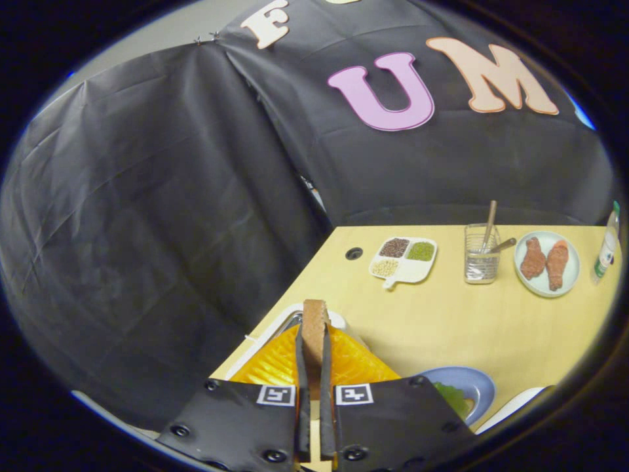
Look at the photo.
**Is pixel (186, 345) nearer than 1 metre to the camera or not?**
yes

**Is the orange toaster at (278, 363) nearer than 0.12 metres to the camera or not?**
yes

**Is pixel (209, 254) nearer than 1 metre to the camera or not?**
yes

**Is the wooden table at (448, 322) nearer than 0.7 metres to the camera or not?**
yes

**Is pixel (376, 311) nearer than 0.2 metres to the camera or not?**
no

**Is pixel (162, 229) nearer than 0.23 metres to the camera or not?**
no

